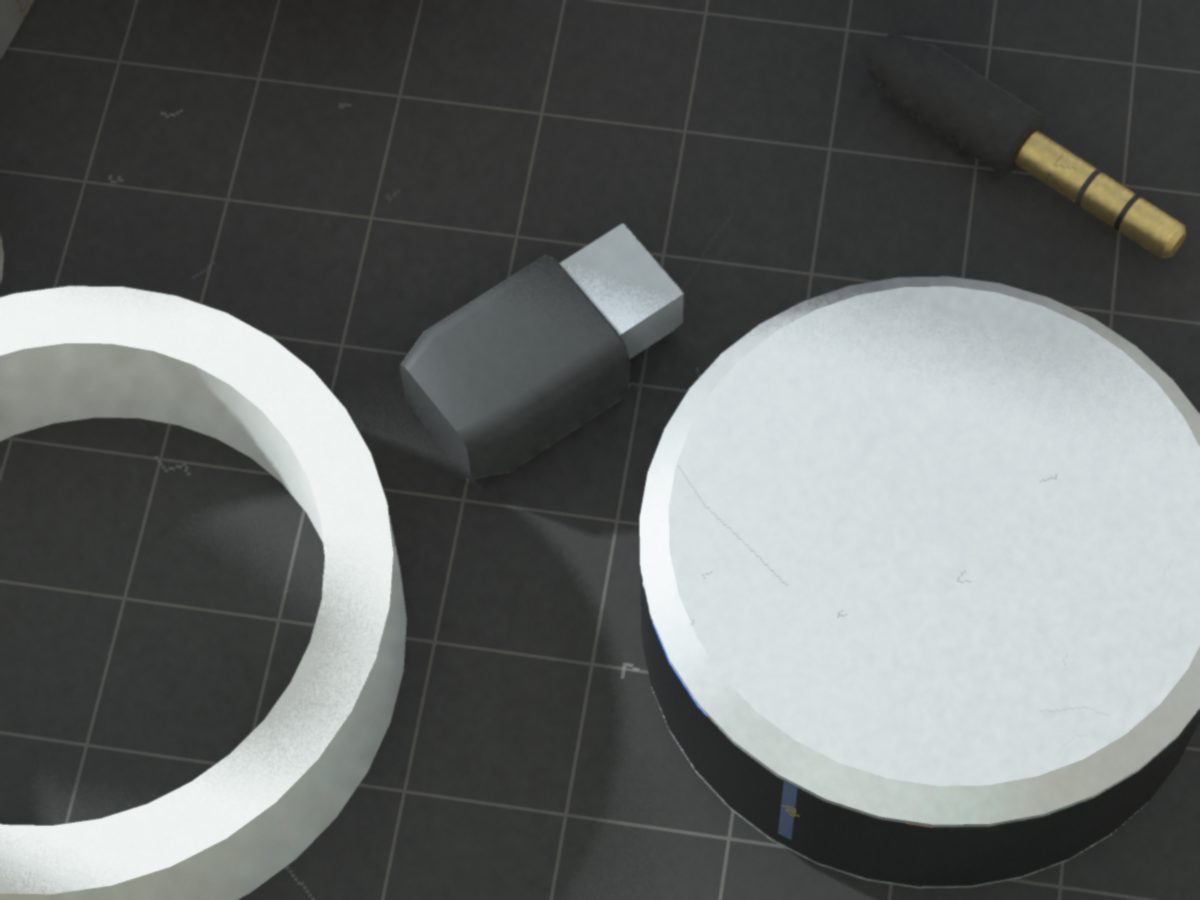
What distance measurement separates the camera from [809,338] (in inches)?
15.92

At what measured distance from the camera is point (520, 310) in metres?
0.428

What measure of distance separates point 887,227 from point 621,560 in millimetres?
73

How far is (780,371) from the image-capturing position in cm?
40.2

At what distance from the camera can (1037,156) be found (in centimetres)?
44.9

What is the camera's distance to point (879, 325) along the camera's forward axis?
40.5 cm

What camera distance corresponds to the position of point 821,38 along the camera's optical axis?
1.544 ft

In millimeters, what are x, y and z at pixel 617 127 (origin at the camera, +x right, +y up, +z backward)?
(3, 53, -463)

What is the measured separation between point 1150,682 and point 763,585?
54 mm

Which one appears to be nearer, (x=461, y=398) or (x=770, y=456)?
(x=770, y=456)

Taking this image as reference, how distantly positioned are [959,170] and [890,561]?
0.311 feet

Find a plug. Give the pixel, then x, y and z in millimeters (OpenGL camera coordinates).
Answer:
(539, 353), at (-9, 15, -424)

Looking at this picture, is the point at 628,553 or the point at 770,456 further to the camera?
the point at 628,553

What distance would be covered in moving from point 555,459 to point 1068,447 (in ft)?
0.273

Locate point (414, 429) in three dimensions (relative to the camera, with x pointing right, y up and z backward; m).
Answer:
(-0.029, 0.003, -0.439)

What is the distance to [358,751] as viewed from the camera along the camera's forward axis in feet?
1.325

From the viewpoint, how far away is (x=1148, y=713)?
377 mm
